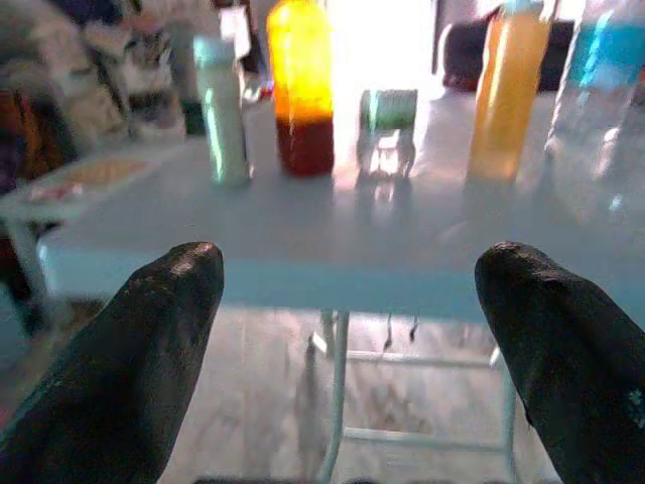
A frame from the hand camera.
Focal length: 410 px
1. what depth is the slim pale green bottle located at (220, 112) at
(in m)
The depth is 0.376 m.
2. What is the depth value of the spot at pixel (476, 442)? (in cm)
It's about 91.7 cm away.
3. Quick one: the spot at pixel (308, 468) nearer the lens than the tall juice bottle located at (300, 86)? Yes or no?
no
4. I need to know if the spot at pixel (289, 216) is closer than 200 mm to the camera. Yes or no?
no
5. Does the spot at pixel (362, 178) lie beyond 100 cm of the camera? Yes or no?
no
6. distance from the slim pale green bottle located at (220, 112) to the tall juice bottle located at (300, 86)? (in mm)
About 78 mm apart.
